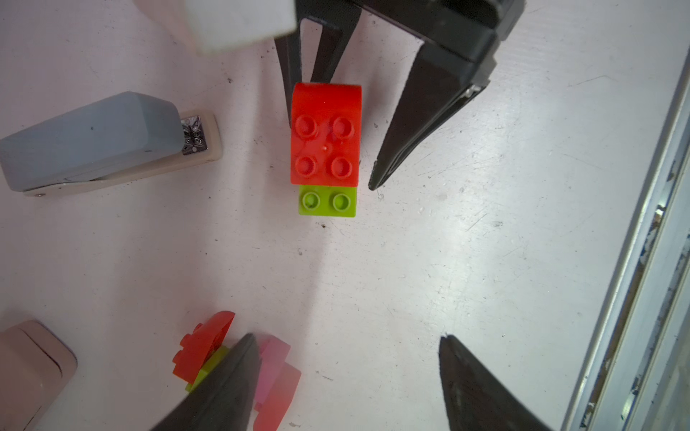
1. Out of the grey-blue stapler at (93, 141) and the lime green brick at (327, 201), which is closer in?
The lime green brick, I think.
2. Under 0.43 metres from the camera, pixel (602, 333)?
yes
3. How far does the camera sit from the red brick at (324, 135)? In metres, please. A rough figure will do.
0.12 metres, roughly.
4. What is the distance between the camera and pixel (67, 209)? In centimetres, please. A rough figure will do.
Close to 22 centimetres.
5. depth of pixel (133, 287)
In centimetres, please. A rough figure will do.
Close to 23 centimetres.
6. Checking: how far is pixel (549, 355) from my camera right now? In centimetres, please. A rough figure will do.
It's roughly 21 centimetres from the lens.
